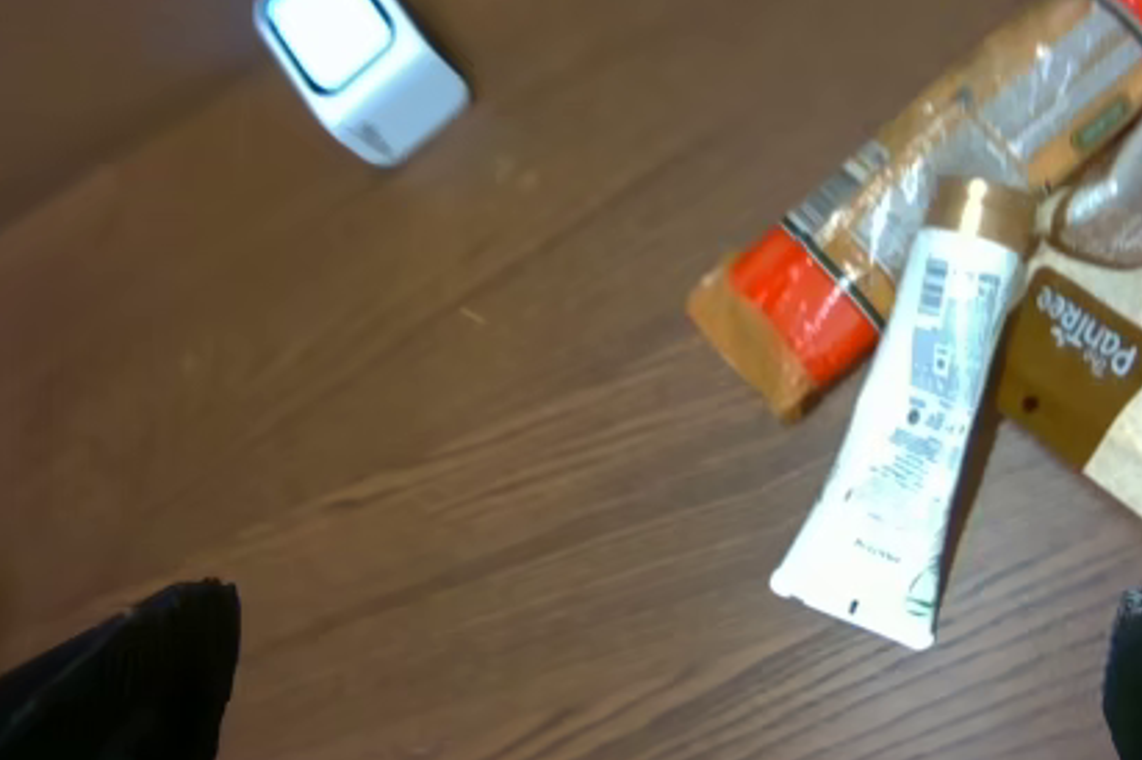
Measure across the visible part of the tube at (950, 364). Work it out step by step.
Actual span ~ 20.7 cm
Edges: (848, 619), (1019, 192)
Span in the image = sqrt((1019 - 848)**2 + (619 - 192)**2) = 460 px
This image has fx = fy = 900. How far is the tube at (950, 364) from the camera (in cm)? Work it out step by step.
Depth = focal length * actual span / span in the image = 900 * 20.7 / 460 = 40.5 cm
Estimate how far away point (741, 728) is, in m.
0.43
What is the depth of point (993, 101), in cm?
42.7
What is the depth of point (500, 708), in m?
0.48
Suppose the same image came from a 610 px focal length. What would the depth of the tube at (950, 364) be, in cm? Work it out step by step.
Depth = focal length * actual span / span in the image = 610 * 20.7 / 460 = 27.4 cm
